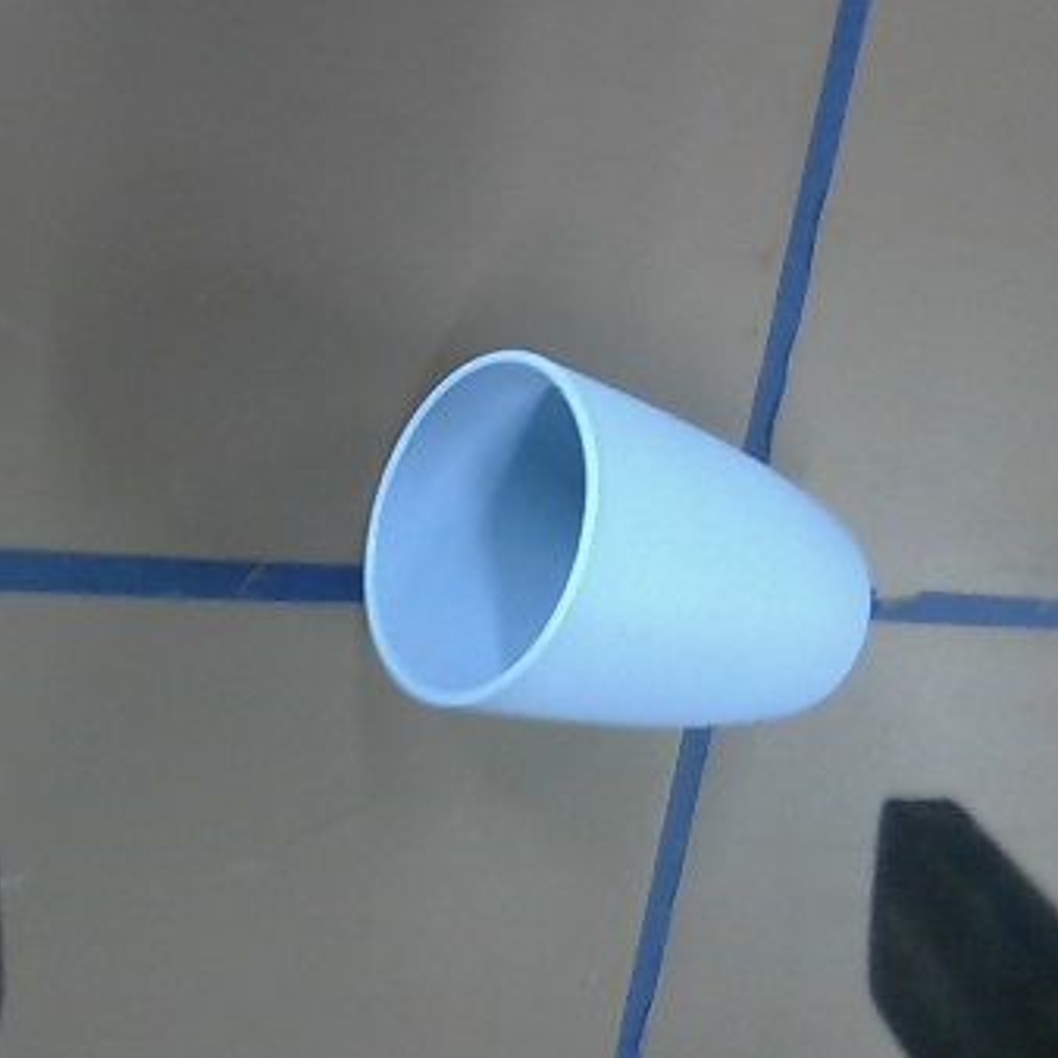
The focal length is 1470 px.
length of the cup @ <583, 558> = 12.4 cm
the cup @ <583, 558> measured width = 7.1 cm
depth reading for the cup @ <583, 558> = 29.4 cm
